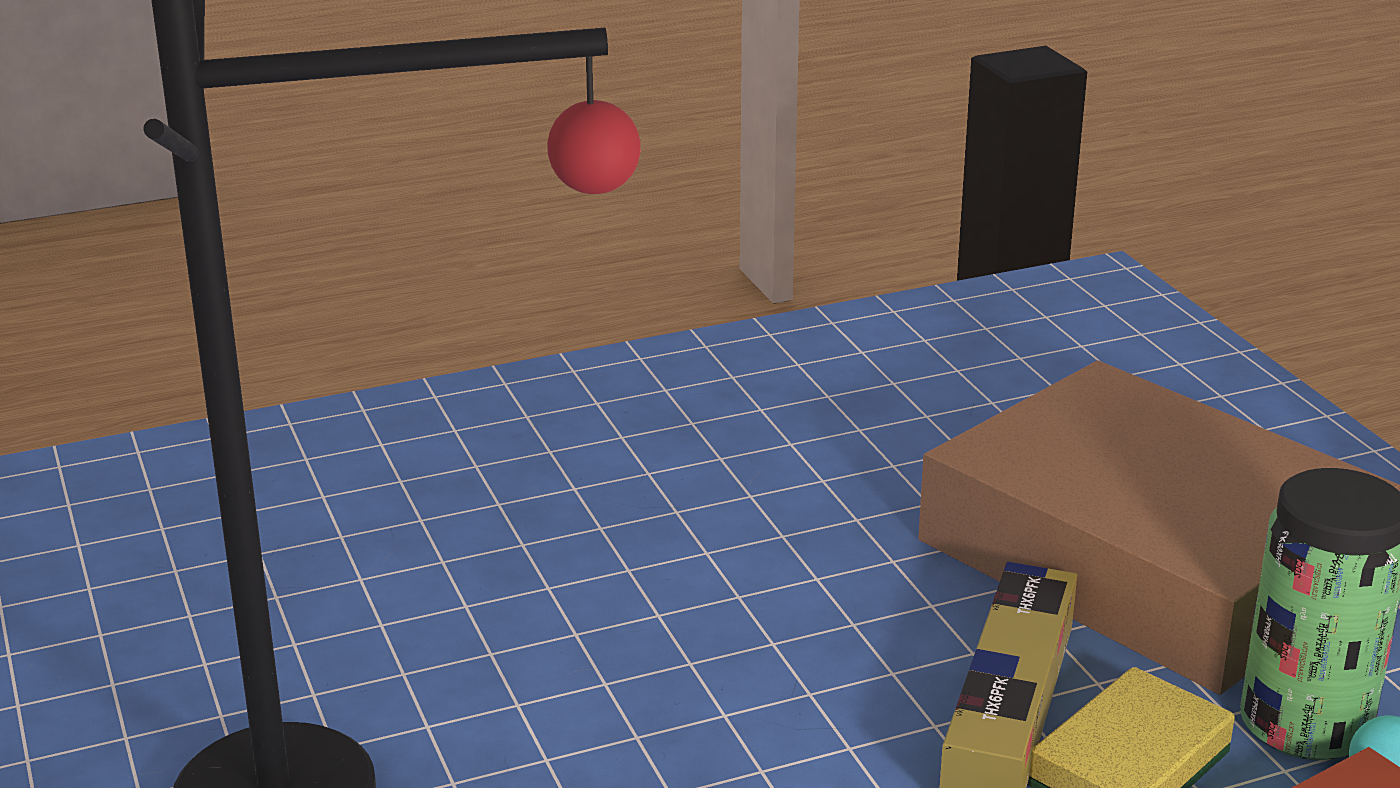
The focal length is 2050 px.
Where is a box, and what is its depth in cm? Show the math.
Pixel: (1010, 680)
Edge pixels: (969, 669), (1052, 693)
Size in pixels = sqrt((1052 - 969)^2 + (693 - 669)^2) = 86 px
Physical size ≈ 4.6 cm
Distance = focal length * physical size / size in pixels = 2050 * 4.6 / 86 = 109.7 cm
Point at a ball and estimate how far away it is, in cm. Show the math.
Pixel: (594, 147)
Edge pixels: (560, 114), (626, 180)
Size in pixels = sqrt((626 - 560)^2 + (180 - 114)^2) = 93 px
Physical size ≈ 4.2 cm
Distance = focal length * physical size / size in pixels = 2050 * 4.2 / 93 = 92.6 cm
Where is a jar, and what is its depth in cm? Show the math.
Pixel: (1323, 612)
Edge pixels: (1303, 758), (1348, 469)
Size in pixels = sqrt((1348 - 1303)^2 + (758 - 469)^2) = 292 px
Physical size ≈ 16.0 cm
Distance = focal length * physical size / size in pixels = 2050 * 16.0 / 292 = 112.3 cm
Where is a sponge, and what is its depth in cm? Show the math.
Pixel: (1134, 739)
Edge pixels: (1058, 727), (1232, 727)
Size in pixels = 1232 - 1058 = 174 px
Physical size ≈ 9.5 cm
Distance = focal length * physical size / size in pixels = 2050 * 9.5 / 174 = 111.9 cm
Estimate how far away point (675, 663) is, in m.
1.20
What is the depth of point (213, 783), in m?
1.08
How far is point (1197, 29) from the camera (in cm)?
464.0
